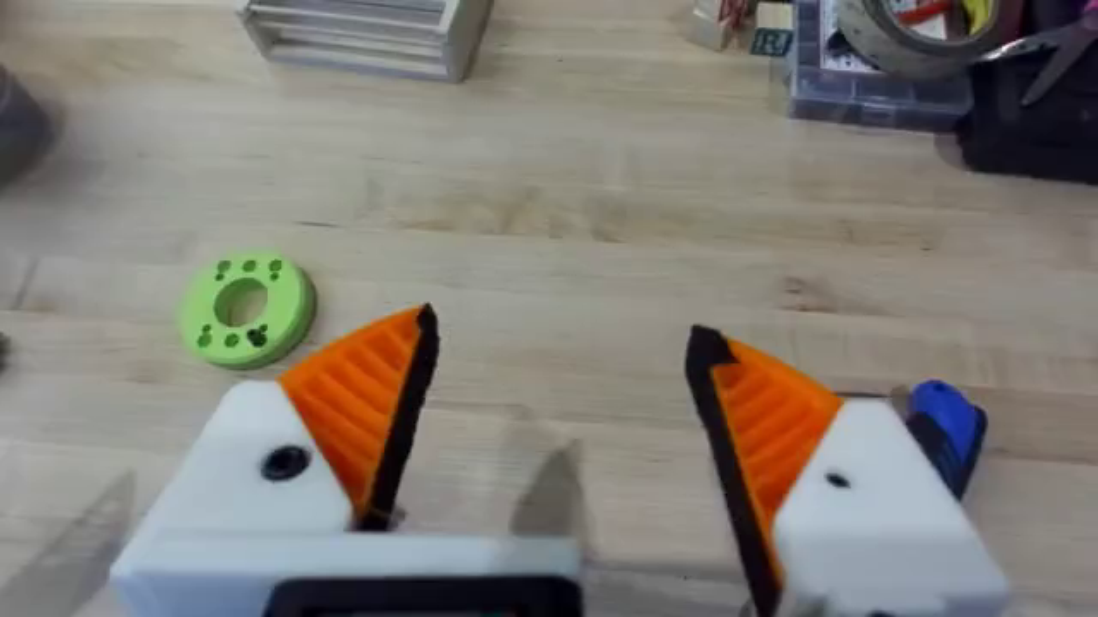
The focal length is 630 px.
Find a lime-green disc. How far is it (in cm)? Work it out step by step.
Position in the image: (234, 343)
Opposite edges: (180, 311), (314, 311)
Span in the image = 314 - 180 = 134 px
Physical span ≈ 9.1 cm
Distance from the camera = focal length × physical span / span in the image = 630 × 9.1 / 134 = 42.8 cm
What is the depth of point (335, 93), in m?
0.540
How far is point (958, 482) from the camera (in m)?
0.357
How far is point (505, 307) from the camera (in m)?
0.450
